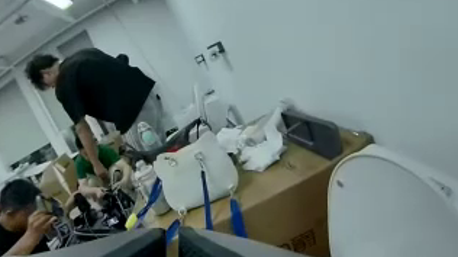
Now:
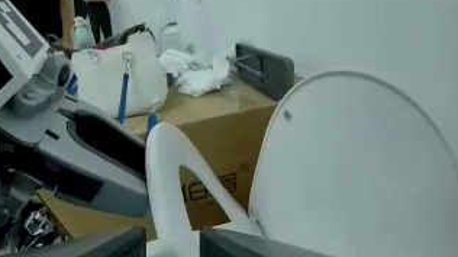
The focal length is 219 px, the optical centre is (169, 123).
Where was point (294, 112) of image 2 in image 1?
[345, 182]
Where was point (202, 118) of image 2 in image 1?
[273, 193]
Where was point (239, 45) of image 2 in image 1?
[284, 114]
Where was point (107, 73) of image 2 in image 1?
[186, 172]
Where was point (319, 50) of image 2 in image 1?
[354, 103]
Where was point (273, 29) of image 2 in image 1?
[308, 89]
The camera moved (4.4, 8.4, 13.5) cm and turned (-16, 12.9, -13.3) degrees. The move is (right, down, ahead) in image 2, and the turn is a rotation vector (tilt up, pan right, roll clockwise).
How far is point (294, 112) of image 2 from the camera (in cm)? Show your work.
Same point in image 1: (345, 182)
Lens distortion: too large to triangulate
Depth by eye ~ 30.9 cm
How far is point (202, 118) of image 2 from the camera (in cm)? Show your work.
Same point in image 1: (273, 193)
Lens distortion: too large to triangulate
Depth by eye ~ 51.0 cm
